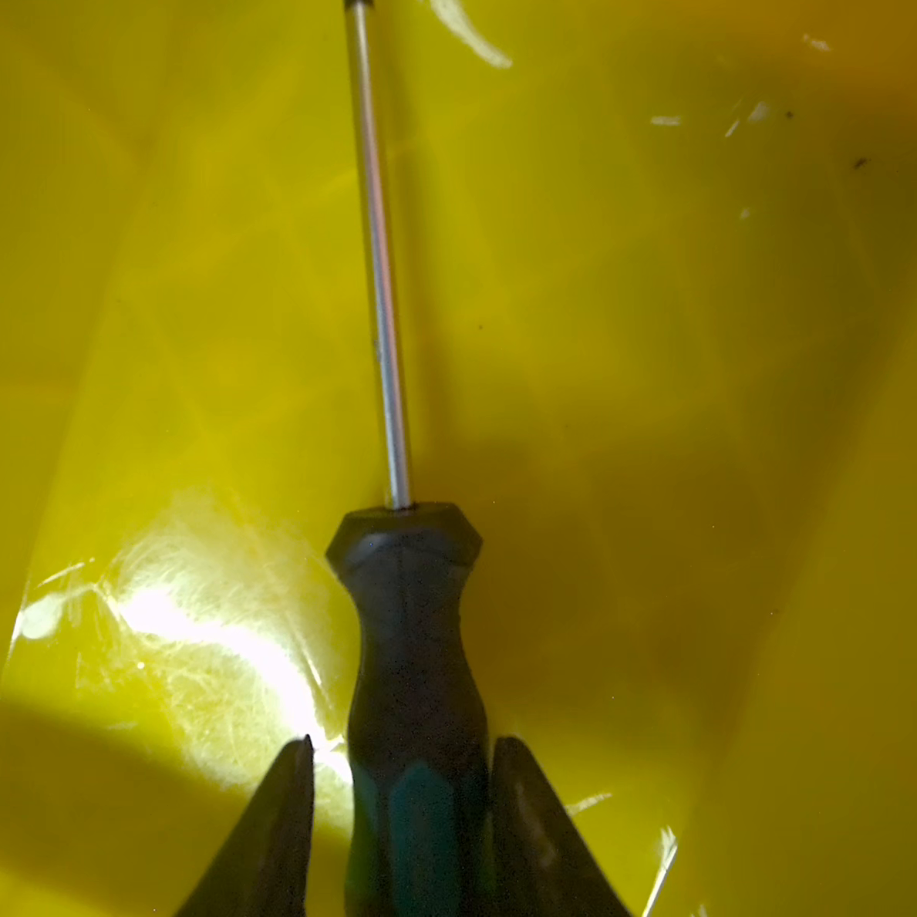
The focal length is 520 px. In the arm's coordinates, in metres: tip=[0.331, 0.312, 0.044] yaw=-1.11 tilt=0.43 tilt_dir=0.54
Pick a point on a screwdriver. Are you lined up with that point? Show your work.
Screwdriver: pixel (418, 633)
Spot straight below the gripper: (400, 757)
Offset right in the picture ≈ 0.003 m
Offset up in the picture ≈ 0.024 m
Picture right, in the arm's axes = (cos(yaw), sin(yaw)) = (cos(-1.11), sin(-1.11)) = (0.445, -0.896)
Picture up, in the arm's axes = (-sin(yaw), cos(yaw)) = (0.896, 0.445)
Move = offset right × picture right + offset up × picture up = 0.003 × (0.445, -0.896) + 0.024 × (0.896, 0.445) = (0.023, 0.008) m
Goal = tip + move = (0.331, 0.312) + (0.023, 0.008) = (0.354, 0.320) m
Distance to move = √(0.023² + 0.008²) = 0.024 m
Lined up (within 0.02 m)? 0.024 ≥ 0.02, so no
